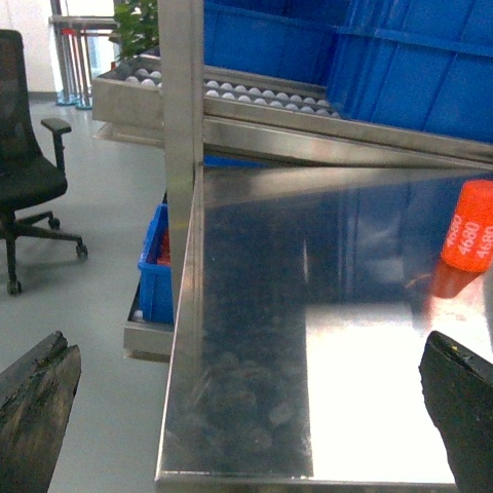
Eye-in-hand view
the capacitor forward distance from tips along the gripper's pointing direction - 28.6 cm
